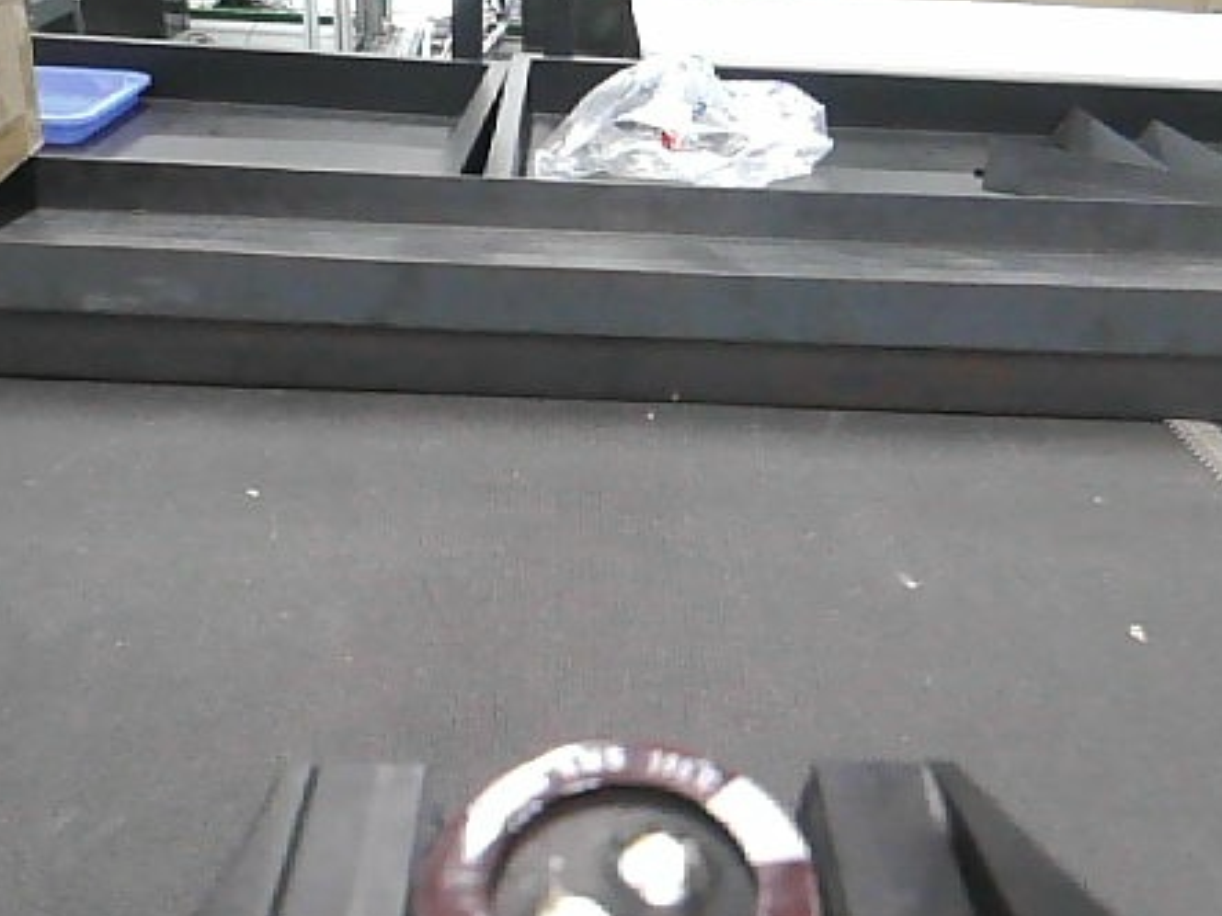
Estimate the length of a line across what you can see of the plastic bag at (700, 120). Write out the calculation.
Physical size: about 26.5 cm
Opposite edges: (568, 115), (822, 125)
Size in pixels = sqrt((822 - 568)^2 + (125 - 115)^2) = 254 px
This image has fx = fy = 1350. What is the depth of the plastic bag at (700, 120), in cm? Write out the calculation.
Distance from the camera = focal length * physical size / size in pixels = 1350 * 26.5 / 254 = 140.8 cm
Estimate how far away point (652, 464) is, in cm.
69.8
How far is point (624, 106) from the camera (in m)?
1.41
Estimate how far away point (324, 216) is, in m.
0.99
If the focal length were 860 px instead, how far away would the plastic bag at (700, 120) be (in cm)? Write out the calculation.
Distance from the camera = focal length * physical size / size in pixels = 860 * 26.5 / 254 = 89.7 cm
